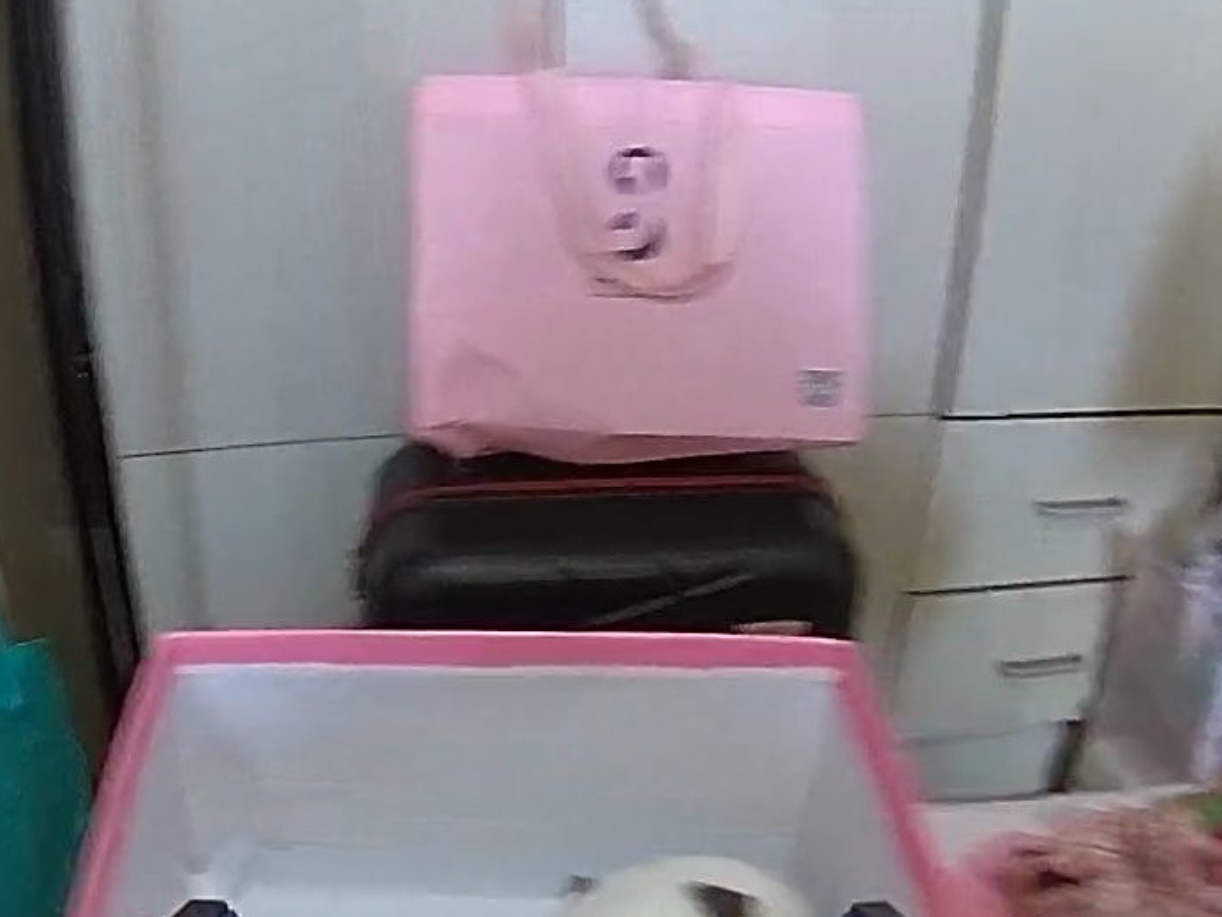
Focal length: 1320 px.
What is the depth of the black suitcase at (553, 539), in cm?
93.4
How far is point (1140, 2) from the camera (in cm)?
91.6
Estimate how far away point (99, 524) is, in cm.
115.7
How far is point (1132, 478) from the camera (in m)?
1.188
